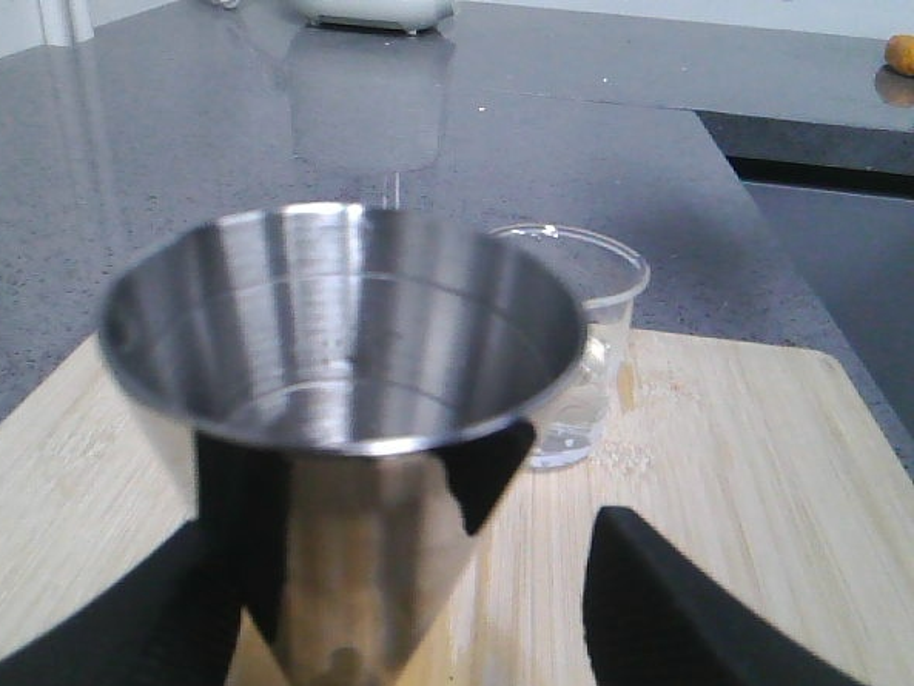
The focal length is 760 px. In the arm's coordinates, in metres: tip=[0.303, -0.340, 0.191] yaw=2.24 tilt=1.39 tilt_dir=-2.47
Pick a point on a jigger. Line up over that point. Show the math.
Jigger: pixel (339, 370)
Where the gripper would land: (418, 554)
Gap right in the image ≈ -0.011 m
Gap up in the image ≈ -0.001 m
Image right, in the arm's axes = (cos(yaw), sin(yaw)) = (cos(2.24), sin(2.24)) = (-0.620, 0.784)
Image up, in the arm's axes = (-sin(yaw), cos(yaw)) = (-0.784, -0.620)
Move = gap right · image right + gap up · image up = -0.011 · (-0.620, 0.784) + (-0.001) · (-0.784, -0.620) = (0.008, -0.008) m
Target = tip + move = (0.303, -0.340) + (0.008, -0.008) = (0.311, -0.348) m
Distance to move = √(0.008² + (-0.008)²) = 0.011 m
Lined up already (within 0.02 m)? 0.011 < 0.02, so yes
